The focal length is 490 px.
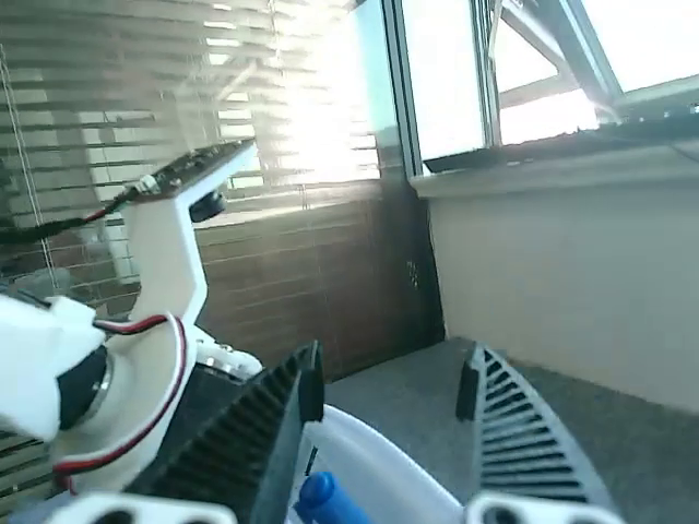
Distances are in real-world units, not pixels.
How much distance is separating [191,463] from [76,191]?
2.124 feet

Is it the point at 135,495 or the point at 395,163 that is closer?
the point at 135,495

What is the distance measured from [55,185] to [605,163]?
2.090 ft

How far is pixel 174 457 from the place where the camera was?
0.281ft

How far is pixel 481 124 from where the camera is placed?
78.7 cm

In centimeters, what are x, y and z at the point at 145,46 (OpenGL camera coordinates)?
(-29.0, 28.7, -65.7)

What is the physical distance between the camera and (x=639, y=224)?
1.629 ft

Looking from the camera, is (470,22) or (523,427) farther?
(470,22)

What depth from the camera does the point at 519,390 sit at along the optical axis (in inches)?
4.14

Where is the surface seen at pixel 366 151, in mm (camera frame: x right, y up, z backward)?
(4, 180, -797)

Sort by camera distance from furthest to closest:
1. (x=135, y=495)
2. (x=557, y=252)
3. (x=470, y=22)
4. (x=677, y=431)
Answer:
(x=470, y=22) > (x=557, y=252) > (x=677, y=431) > (x=135, y=495)

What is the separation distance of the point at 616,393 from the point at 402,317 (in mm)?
353

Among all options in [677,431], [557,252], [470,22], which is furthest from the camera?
[470,22]

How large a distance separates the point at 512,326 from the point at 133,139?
569 mm

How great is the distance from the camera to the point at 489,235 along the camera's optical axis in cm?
68.8

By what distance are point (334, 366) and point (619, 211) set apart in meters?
0.466

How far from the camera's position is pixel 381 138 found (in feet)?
2.640

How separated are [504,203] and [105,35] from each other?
1.842 ft

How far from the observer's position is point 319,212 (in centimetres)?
76.2

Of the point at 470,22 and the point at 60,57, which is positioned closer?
the point at 60,57

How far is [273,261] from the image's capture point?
28.87 inches

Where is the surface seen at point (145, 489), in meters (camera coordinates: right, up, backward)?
(-0.034, -0.036, -0.078)

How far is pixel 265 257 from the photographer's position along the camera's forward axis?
729mm
